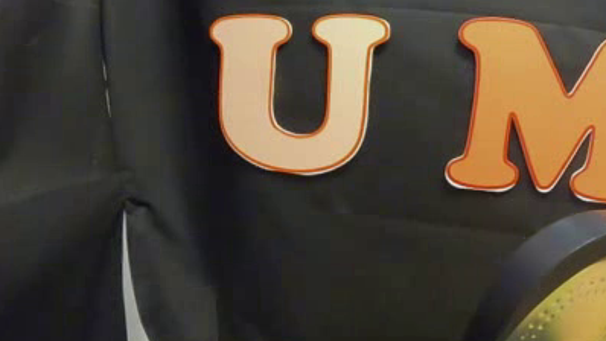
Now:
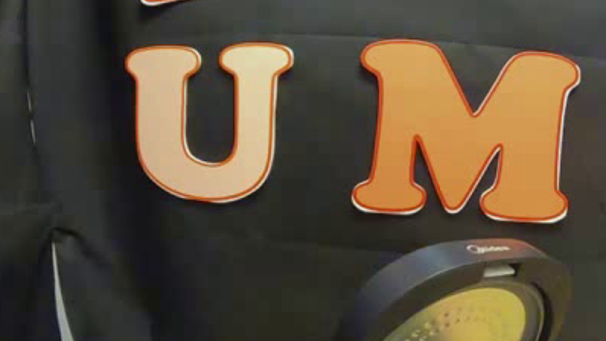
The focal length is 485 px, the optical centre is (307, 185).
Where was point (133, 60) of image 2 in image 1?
[218, 28]
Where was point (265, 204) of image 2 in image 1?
[353, 178]
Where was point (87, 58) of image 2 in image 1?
[165, 27]
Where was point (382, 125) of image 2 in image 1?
[479, 101]
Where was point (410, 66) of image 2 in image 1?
[507, 44]
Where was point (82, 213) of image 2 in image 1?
[156, 184]
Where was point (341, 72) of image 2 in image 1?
[437, 47]
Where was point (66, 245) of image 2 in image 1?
[137, 217]
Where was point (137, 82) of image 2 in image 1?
[223, 51]
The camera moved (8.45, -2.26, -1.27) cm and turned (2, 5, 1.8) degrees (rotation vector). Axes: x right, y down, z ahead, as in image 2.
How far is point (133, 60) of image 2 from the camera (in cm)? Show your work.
In image 1: (218, 28)
Lens distortion: too large to triangulate
Depth by eye: about 87.5 cm
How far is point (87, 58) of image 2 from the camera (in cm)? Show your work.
In image 1: (165, 27)
Lens distortion: too large to triangulate
Depth by eye: about 91.3 cm
